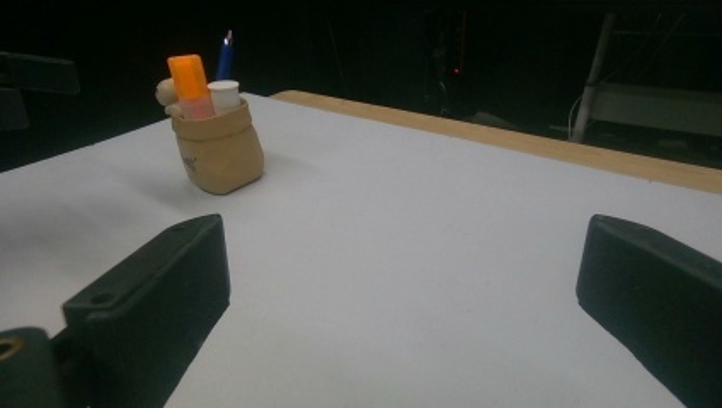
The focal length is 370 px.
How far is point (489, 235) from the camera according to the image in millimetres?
283

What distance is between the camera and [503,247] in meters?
0.271

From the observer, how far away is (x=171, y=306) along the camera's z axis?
0.226 ft

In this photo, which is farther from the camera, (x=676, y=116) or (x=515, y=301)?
(x=676, y=116)

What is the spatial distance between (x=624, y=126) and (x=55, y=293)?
2161 millimetres

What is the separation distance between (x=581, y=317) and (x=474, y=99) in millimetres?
2095

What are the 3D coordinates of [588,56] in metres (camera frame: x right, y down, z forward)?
(0.973, -0.630, 1.572)

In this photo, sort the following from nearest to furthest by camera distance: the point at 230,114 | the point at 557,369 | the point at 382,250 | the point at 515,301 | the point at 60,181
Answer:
the point at 557,369 < the point at 515,301 < the point at 382,250 < the point at 230,114 < the point at 60,181

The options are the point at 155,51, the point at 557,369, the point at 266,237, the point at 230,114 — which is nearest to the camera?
the point at 557,369

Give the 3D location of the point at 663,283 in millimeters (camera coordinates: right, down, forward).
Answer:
(53, 14, 64)

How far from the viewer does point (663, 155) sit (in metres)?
1.633

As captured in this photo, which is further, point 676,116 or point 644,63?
point 644,63

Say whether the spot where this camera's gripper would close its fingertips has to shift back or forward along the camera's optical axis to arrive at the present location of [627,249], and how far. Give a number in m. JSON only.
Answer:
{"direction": "back", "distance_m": 0.042}

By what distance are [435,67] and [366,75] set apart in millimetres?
507

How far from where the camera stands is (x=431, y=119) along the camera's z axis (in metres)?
0.537

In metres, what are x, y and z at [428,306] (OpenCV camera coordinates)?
(0.042, 0.064, 0.229)

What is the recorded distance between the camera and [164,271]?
6.8cm

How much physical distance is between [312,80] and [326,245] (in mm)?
1395

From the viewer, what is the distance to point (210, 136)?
32.8 cm

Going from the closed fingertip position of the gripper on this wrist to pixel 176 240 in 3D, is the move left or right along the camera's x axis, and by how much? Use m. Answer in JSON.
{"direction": "left", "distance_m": 0.048}

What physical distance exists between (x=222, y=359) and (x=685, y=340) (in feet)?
0.679

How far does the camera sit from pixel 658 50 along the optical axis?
1.488 meters

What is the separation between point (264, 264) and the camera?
0.895 feet

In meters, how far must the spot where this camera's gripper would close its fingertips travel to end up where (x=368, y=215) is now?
0.205

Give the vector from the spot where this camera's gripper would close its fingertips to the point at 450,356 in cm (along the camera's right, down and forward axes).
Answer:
(3.9, 7.6, 8.7)

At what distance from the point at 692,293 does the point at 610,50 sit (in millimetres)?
1774
